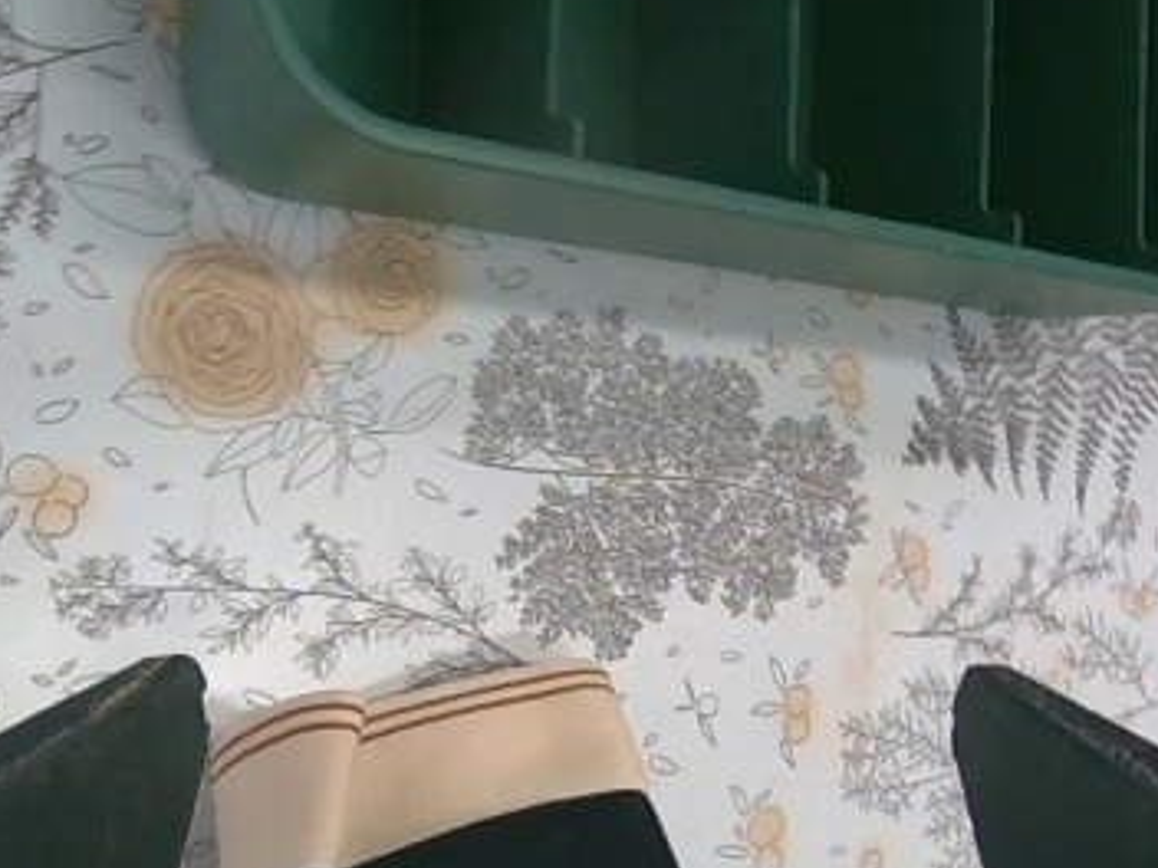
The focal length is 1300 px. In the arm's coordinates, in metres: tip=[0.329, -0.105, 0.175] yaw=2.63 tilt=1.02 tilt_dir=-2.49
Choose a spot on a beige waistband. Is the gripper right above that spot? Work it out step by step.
Beige waistband: at (333, 780)
Where the gripper would land: (200, 634)
Offset right in the image ≈ 0.007 m
Offset up in the image ≈ -0.024 m
Image right, in the arm's axes = (cos(yaw), sin(yaw)) = (cos(2.63), sin(2.63)) = (-0.872, 0.490)
Image up, in the arm's axes = (-sin(yaw), cos(yaw)) = (-0.490, -0.872)
Move = offset right · image right + offset up · image up = 0.007 · (-0.872, 0.490) + (-0.024) · (-0.490, -0.872) = (0.006, 0.024) m
Target = tip + move = (0.329, -0.105) + (0.006, 0.024) = (0.335, -0.081) m
Length of the move = √(0.006² + 0.024²) = 0.025 m
Lined up (within 0.02 m)? 0.025 ≥ 0.02, so no
